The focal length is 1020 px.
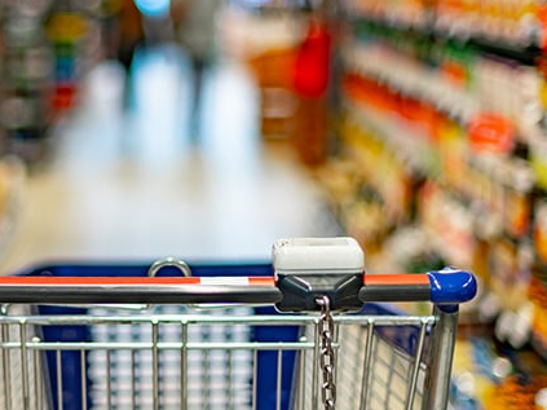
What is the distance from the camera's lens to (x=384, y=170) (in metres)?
5.60

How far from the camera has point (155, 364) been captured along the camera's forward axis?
5.23ft

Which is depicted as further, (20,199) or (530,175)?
(20,199)

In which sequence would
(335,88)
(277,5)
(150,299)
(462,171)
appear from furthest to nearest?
(277,5), (335,88), (462,171), (150,299)

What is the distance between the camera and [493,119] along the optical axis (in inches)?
143

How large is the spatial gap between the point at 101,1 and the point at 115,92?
2.15m

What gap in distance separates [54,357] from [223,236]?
401 cm

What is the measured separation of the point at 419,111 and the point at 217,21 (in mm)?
5641

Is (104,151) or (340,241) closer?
(340,241)

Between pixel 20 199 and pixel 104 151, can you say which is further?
pixel 104 151

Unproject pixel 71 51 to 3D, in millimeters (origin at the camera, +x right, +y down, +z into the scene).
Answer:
(-1956, -1497, 9765)

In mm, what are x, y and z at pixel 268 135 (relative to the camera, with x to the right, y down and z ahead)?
(-52, -668, 9767)

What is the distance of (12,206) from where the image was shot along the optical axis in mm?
6472

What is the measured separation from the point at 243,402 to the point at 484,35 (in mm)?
2133

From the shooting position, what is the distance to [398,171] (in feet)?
17.1

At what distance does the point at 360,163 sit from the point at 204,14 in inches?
160

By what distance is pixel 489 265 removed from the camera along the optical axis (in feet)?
12.4

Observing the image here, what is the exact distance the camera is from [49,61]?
8.80m

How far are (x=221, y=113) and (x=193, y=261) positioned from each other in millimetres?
10085

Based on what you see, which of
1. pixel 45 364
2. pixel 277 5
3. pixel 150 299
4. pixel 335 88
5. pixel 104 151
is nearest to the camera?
pixel 150 299

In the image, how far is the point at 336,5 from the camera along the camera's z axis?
7.33 metres

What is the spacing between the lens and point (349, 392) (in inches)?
86.3

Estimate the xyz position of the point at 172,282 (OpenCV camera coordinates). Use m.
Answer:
(-0.15, 0.12, 1.51)
